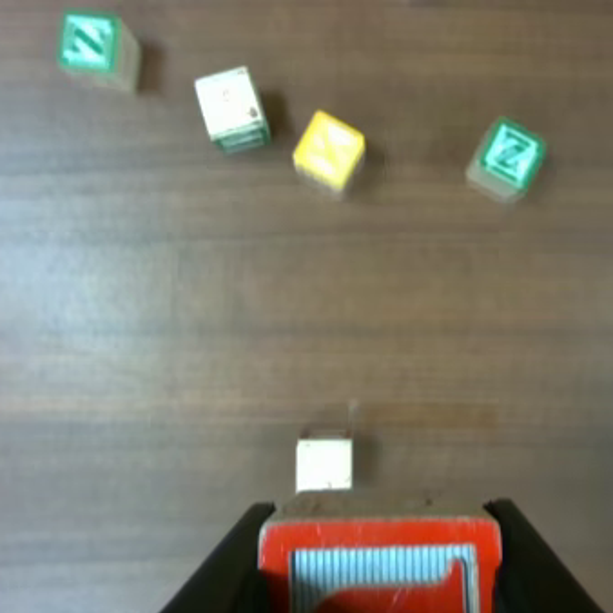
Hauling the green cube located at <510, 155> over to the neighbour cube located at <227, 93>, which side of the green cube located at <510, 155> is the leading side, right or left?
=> Left.
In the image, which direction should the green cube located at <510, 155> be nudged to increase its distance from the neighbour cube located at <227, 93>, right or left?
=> Right.
